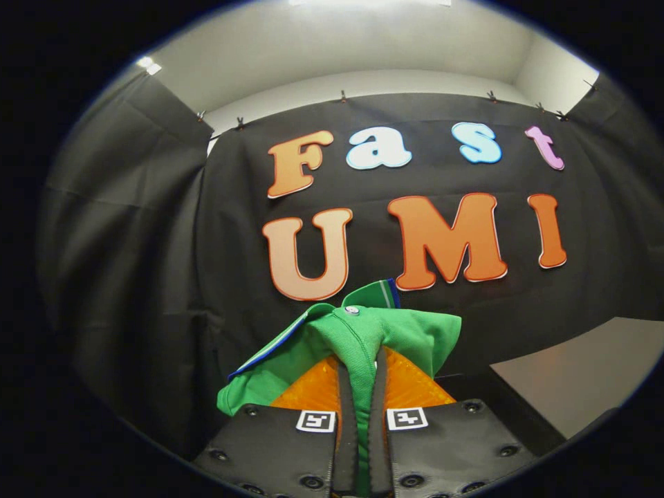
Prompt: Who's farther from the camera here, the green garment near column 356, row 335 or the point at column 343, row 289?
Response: The point at column 343, row 289.

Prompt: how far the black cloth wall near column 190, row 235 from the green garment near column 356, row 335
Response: 33.1 in.

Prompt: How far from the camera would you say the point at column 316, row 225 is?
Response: 29.3 in.

